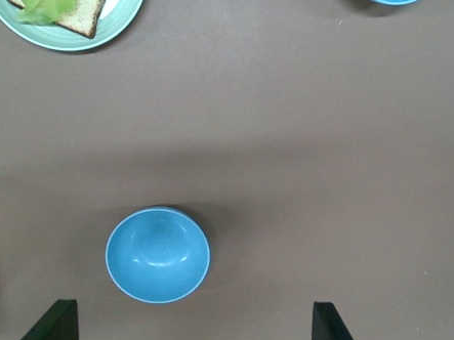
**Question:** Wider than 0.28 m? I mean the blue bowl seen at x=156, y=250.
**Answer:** Nope

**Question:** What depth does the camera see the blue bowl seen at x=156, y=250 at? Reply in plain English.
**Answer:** Measured from the camera, the blue bowl seen at x=156, y=250 is 0.561 m away.

